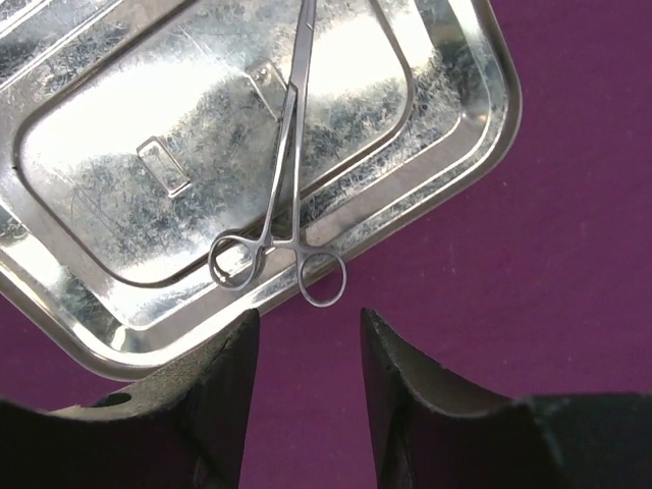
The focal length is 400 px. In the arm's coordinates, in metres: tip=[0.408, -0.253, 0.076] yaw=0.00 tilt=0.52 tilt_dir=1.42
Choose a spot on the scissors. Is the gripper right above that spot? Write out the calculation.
Scissors: at (295, 102)
Going straight down, the gripper lands at: (305, 260)
Gap right in the picture ≈ -0.003 m
Gap up in the picture ≈ 0.075 m
Picture right, in the arm's axes = (cos(yaw), sin(yaw)) = (cos(0.00), sin(0.00)) = (1.000, 0.000)
Picture up, in the arm's axes = (-sin(yaw), cos(yaw)) = (0.000, 1.000)
Move = gap right * picture right + gap up * picture up = -0.003 * (1.000, 0.000) + 0.075 * (0.000, 1.000) = (-0.003, 0.075) m
Target = tip + move = (0.408, -0.253) + (-0.003, 0.075) = (0.405, -0.178) m
Length of the move = sqrt((-0.003)^2 + 0.075^2) = 0.075 m
Lined up (within 0.02 m)? 0.075 >= 0.02, so no
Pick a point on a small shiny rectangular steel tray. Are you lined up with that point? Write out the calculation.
Small shiny rectangular steel tray: at (141, 106)
Going straight down, the gripper lands at: (305, 260)
Gap right in the picture ≈ -0.070 m
Gap up in the picture ≈ 0.073 m
Picture right, in the arm's axes = (cos(yaw), sin(yaw)) = (cos(0.00), sin(0.00)) = (1.000, 0.000)
Picture up, in the arm's axes = (-sin(yaw), cos(yaw)) = (0.000, 1.000)
Move = gap right * picture right + gap up * picture up = -0.070 * (1.000, 0.000) + 0.073 * (0.000, 1.000) = (-0.070, 0.073) m
Target = tip + move = (0.408, -0.253) + (-0.070, 0.073) = (0.338, -0.180) m
Length of the move = sqrt((-0.070)^2 + 0.073^2) = 0.101 m
Lined up (within 0.02 m)? 0.101 >= 0.02, so no
